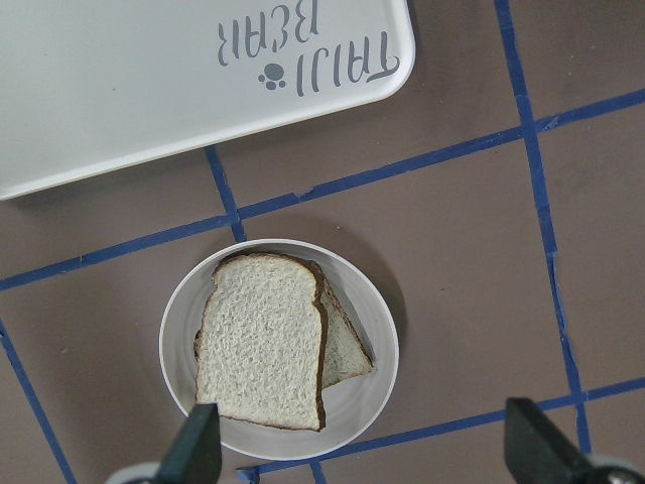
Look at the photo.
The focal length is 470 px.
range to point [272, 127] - 36.5 centimetres.
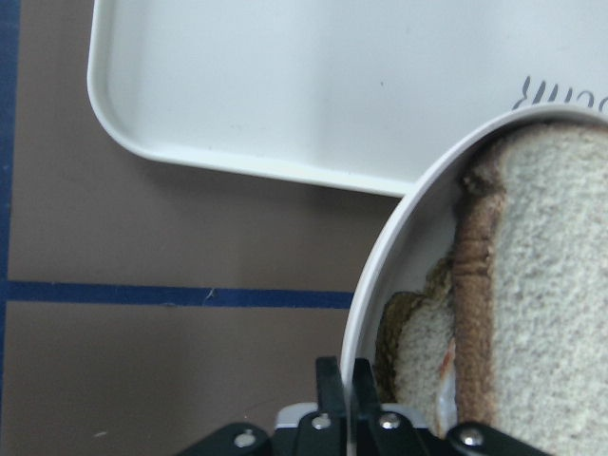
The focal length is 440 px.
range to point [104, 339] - 22.3 centimetres.
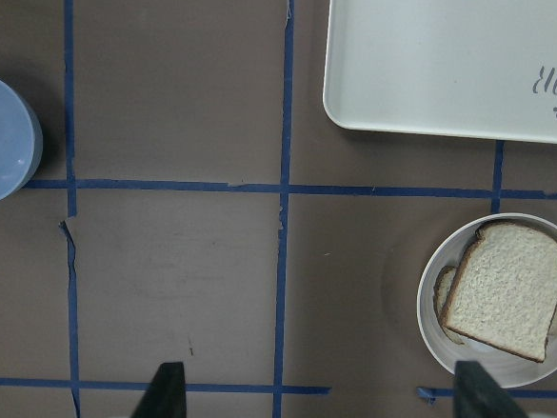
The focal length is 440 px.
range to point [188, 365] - 51.8 centimetres.
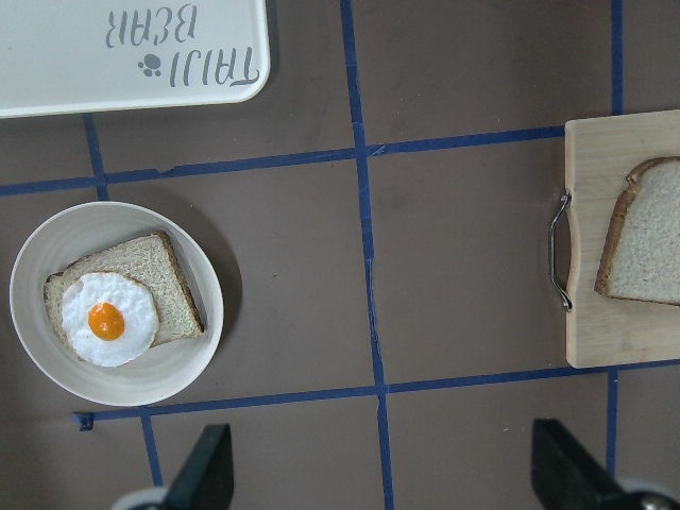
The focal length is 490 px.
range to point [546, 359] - 49.9 centimetres.
